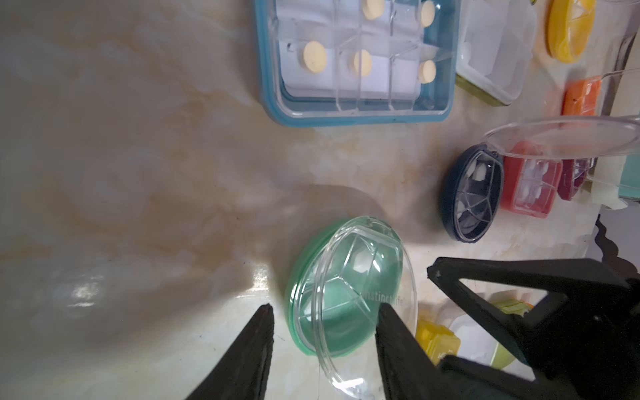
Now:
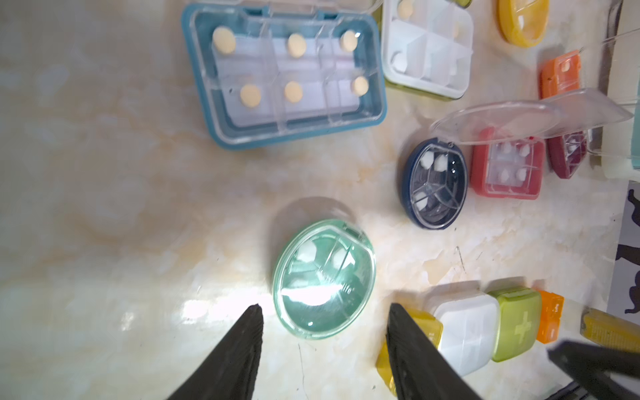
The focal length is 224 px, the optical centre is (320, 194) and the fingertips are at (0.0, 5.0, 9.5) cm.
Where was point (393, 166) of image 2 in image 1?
[437, 170]
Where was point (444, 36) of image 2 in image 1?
[515, 32]
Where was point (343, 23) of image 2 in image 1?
out of view
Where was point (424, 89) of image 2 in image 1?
[483, 88]
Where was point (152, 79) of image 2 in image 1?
[188, 8]
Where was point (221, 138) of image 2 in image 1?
[280, 107]
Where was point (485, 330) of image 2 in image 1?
[488, 344]
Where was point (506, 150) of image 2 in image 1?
[531, 166]
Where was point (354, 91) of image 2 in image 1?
[421, 77]
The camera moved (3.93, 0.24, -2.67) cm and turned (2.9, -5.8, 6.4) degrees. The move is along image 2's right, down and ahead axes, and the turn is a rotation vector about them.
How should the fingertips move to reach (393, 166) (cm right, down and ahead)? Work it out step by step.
Match in image 1: (437, 170)
Lens distortion: small
With the camera's turn undone = (437, 170) rotated by (-2.9, 5.8, -6.4) degrees = (464, 165)
Shift in x = 464 − 393 = 71 px
Pixels from centre = 464 − 320 = 144 px
Depth = (focal length × move right − pixels from centre × move ahead) ÷ shift = (224 × 3.93 − 144 × (-2.67)) ÷ 71 = (880.32 − (-384.48)) ÷ 71 = 1264.8 ÷ 71 = 17.8 cm
Right of the camera = (x − centre x) × depth ÷ focal length = (393 − 320) × 17.8 ÷ 224 = 5.8 cm
Down from the camera = (y − centre y) × depth ÷ focal length = (166 − 194) × 17.8 ÷ 224 = -2.2 cm
From the fingertips = (right, down, depth) − fingertips = (5.8, -2.2, 17.8) − (0.0, 5.0, 9.5) = (5.8, -7.2, 8.3) cm
Would closing now pinch that exact spot? no
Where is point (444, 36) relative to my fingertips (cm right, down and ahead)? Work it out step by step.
Match in image 1: (515, 32)
Lens distortion: small
With the camera's turn undone = (515, 32) rotated by (-2.9, 5.8, -6.4) degrees = (529, 12)
Shift in x = 529 − 444 = 85 px
Pixels from centre = 529 − 320 = 209 px
Depth = (focal length × move right − pixels from centre × move ahead) ÷ shift = (224 × 3.93 − 209 × (-2.67)) ÷ 85 = (880.32 − (-558.03)) ÷ 85 = 1438.35 ÷ 85 = 16.9 cm
Right of the camera ≈ 9.4 cm
Down from the camera ≈ -11.2 cm
From the fingertips = (right, down, depth) − fingertips = (9.4, -11.2, 16.9) − (0.0, 5.0, 9.5) = (9.4, -16.2, 7.4) cm
Would closing now pinch that exact spot? no
